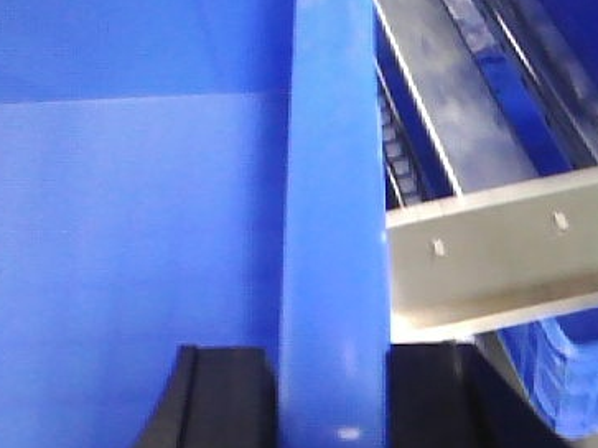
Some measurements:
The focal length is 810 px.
how far away is the surface at 246,145 from the surface at 531,58
In metres, please. Answer in a sentence. The distance is about 0.200 m.
What is the distance between the camera and the surface at 531,58 (metres)? Answer in a sentence. It's 0.446 m away.
How far is the surface at 437,389 from where the picture was taken (metres)? Tell me briefly. About 0.100 m.
